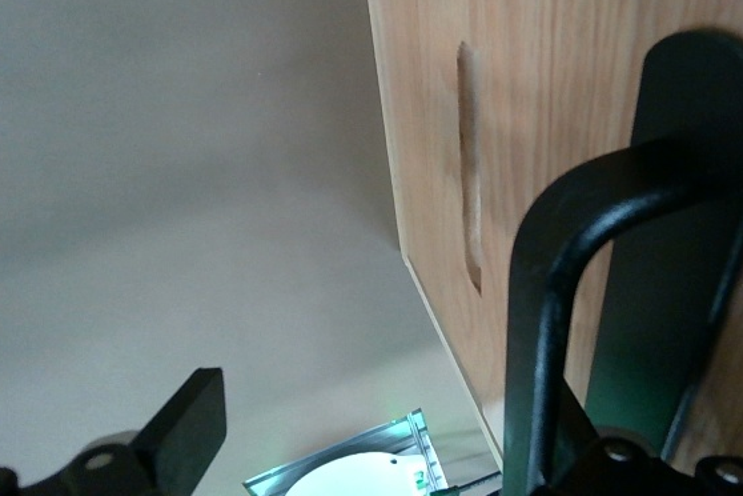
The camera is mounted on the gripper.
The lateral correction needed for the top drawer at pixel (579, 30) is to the right.
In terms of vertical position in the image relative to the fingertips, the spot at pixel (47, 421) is further down.
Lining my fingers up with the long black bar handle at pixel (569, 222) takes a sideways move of 3.9 centimetres right.
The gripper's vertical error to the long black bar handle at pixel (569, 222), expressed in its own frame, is 5.7 centimetres up.
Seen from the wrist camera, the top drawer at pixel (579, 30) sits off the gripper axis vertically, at 9.4 centimetres up.
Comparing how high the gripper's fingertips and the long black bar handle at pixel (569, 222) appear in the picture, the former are lower.
